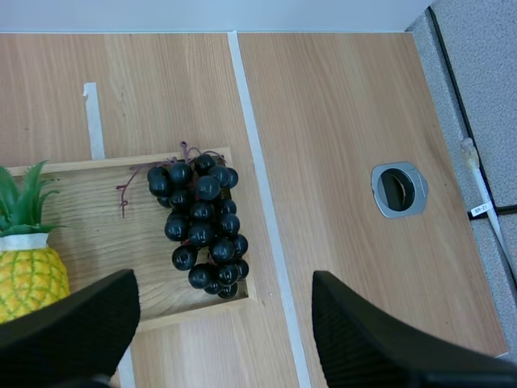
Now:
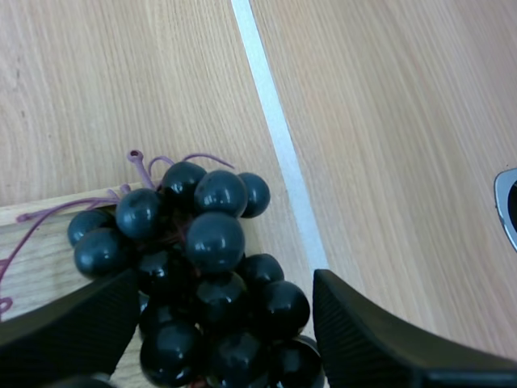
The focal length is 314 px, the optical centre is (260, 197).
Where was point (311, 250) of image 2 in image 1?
[264, 196]
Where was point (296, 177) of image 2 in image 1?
[260, 158]
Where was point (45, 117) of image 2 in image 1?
[134, 117]
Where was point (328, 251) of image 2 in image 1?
[273, 197]
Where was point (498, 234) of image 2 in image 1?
[370, 199]
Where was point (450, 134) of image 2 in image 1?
[349, 142]
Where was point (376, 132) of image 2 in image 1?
[306, 138]
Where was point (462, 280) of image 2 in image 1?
[345, 220]
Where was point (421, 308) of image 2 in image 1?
[320, 231]
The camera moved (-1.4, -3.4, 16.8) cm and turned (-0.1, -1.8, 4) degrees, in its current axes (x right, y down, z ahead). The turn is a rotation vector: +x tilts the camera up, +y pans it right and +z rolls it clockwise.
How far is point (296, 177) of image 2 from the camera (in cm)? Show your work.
Match in image 1: (260, 158)
Lens distortion: small
With the camera's turn undone = (260, 158) rotated by (0.1, 1.8, -4) degrees = (267, 157)
Disparity in x = 267 - 296 = -29 px
Pixels from centre = 267 - 260 = 7 px
Depth = (focal length · move right - pixels from centre · move ahead) / disparity = (314 · (-1.4) - 7 · 16.8) / (-29) = (-439.6 - 117.6) / (-29) = -557.2 / (-29) = 19.2 cm
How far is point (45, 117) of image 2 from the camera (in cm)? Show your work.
Match in image 1: (134, 117)
Lens distortion: small
With the camera's turn undone = (134, 117) rotated by (0.1, 1.8, -4) degrees = (140, 126)
Disparity in x = 140 - 45 = 95 px
Pixels from centre = 140 - 260 = -120 px
Depth = (focal length · move right - pixels from centre · move ahead) / disparity = (314 · (-1.4) - (-120) · 16.8) / 95 = (-439.6 - (-2016)) / 95 = 1576.4 / 95 = 16.6 cm
